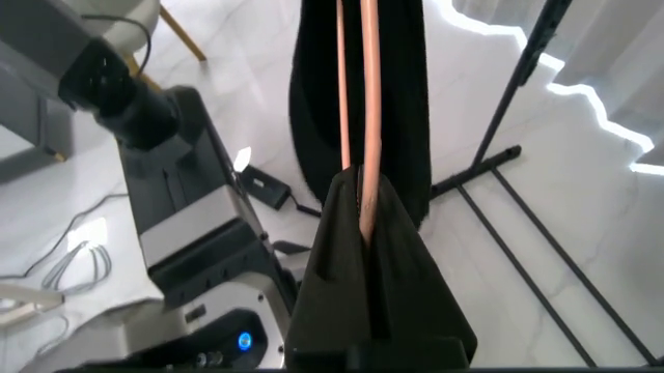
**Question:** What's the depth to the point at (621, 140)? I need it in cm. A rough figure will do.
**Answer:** ~115 cm.

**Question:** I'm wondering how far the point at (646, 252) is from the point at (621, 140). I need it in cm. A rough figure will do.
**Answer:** ~39 cm.

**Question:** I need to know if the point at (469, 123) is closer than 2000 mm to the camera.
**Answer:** Yep.

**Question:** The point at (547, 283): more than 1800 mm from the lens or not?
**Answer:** Nope.

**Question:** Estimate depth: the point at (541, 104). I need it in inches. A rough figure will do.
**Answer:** ~50 in.

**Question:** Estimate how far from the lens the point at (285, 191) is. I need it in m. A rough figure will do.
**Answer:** ~1.23 m.

